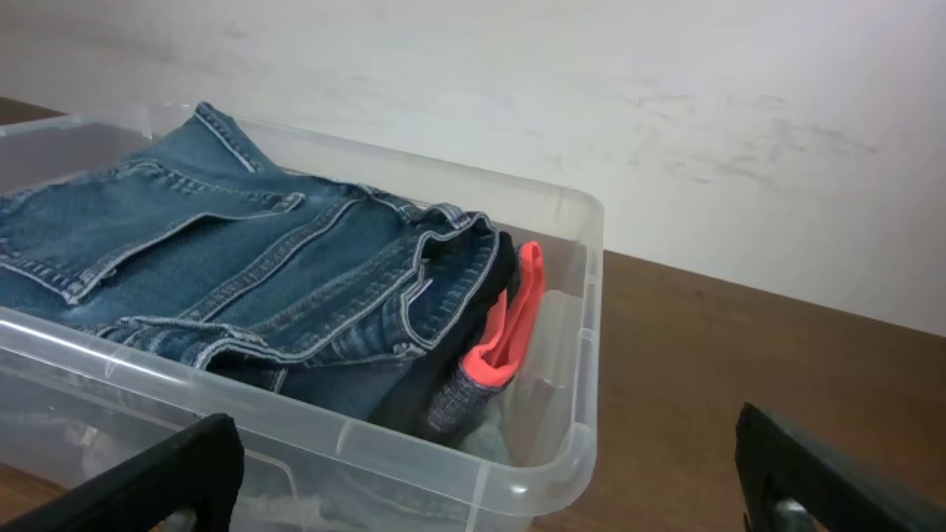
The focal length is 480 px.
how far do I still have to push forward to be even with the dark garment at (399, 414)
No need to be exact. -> Around 10 centimetres to go.
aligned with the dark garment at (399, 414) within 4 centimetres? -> no
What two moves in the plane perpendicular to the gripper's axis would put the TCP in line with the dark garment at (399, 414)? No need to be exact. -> It's 3 centimetres left and 8 centimetres down in the gripper's frame.
